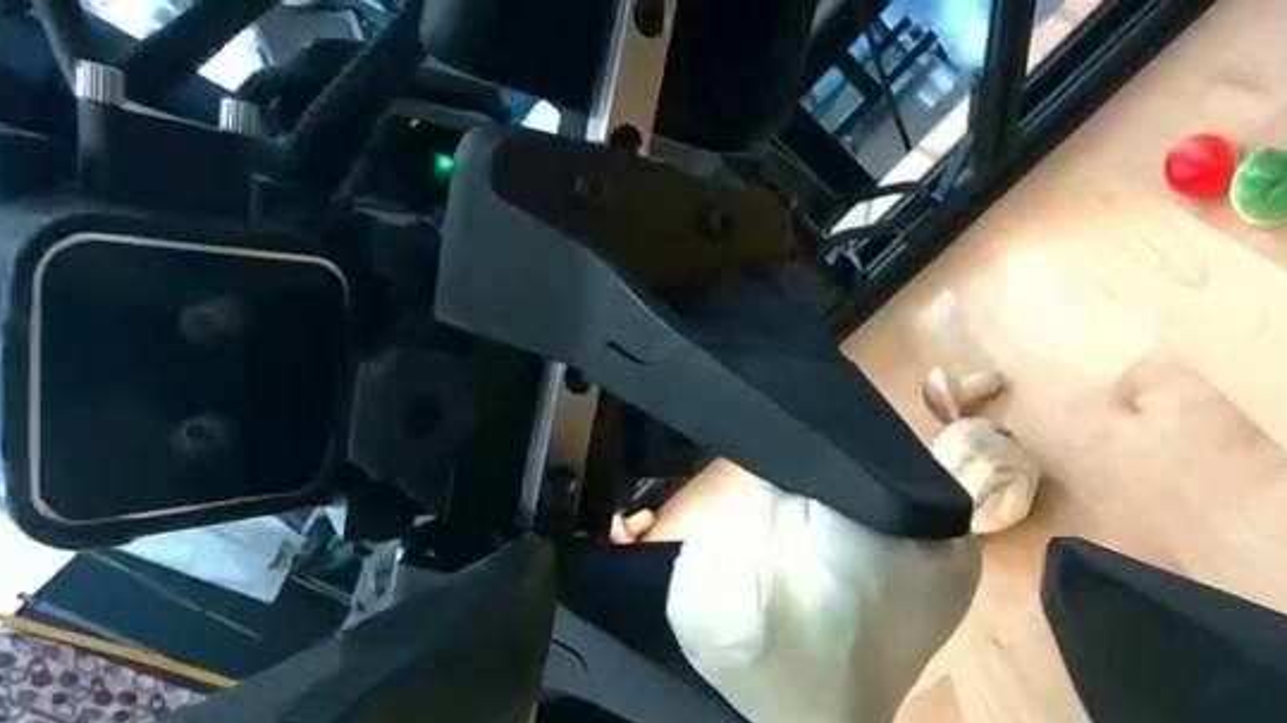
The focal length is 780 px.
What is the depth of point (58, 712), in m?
3.506
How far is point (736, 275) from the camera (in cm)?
13.0
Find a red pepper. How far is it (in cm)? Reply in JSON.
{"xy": [1204, 156], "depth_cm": 33.0}
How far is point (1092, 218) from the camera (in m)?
0.401
